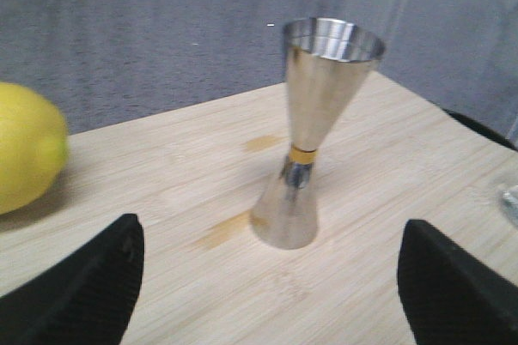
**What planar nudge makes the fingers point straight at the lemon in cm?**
left 11.3 cm; up 0.0 cm

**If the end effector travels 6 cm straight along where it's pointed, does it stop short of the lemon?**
yes

